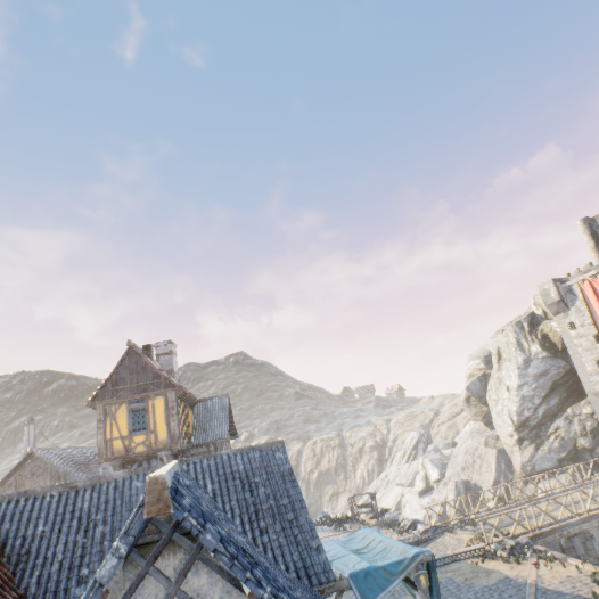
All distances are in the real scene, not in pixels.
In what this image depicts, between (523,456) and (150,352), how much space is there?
34606 millimetres

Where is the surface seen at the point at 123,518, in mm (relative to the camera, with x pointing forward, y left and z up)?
(8367, 4290, -5360)

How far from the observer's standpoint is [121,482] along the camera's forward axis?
9131mm

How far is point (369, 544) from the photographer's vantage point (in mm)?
10732

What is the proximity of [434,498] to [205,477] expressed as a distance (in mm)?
42053

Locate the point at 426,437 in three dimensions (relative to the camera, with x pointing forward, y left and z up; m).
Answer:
(53.02, -18.28, -20.45)

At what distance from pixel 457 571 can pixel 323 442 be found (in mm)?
64466

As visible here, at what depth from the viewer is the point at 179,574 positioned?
349 centimetres

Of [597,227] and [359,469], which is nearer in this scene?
[597,227]

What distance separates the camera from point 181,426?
64.1 ft

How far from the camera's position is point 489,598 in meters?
12.5

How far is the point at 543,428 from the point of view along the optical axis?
3382cm

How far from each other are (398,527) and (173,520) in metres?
22.2

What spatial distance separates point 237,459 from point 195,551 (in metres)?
6.90

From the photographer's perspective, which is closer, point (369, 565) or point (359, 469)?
point (369, 565)

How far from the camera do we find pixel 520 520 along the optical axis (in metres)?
19.2

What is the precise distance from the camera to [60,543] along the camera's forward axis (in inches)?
304

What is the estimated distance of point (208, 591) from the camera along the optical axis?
139 inches

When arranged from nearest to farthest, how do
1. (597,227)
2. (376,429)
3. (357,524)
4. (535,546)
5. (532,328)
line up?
(535,546) < (357,524) < (597,227) < (532,328) < (376,429)

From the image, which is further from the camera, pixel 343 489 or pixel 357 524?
pixel 343 489

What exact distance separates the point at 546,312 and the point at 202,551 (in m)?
41.7

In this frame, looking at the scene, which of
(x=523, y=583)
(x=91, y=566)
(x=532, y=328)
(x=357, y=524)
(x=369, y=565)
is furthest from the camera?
(x=532, y=328)

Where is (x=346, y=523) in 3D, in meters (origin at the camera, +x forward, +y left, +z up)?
(24.73, -3.21, -15.69)
